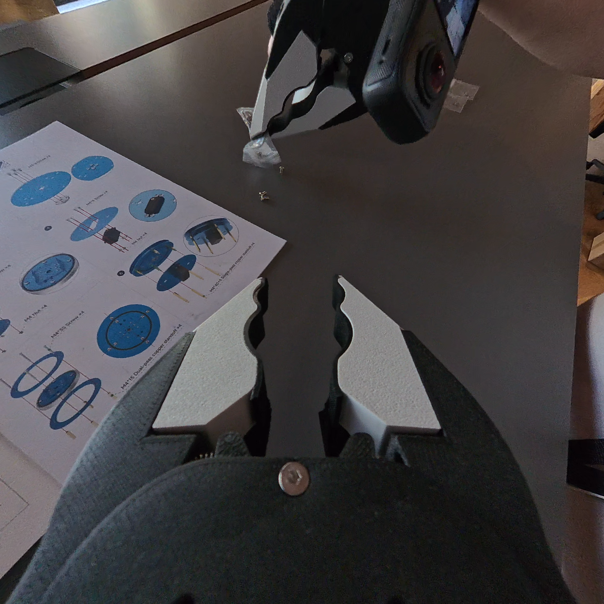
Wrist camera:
A string stretched from the table at (425, 261) to the bag at (261, 153) would measure 19.0 cm.
Looking at the surface at (327, 258) and the bag at (261, 153), the one further back is the bag at (261, 153).
The real-world distance between the screws at (264, 195) and the surface at (327, 258) is approximately 9.2 cm.
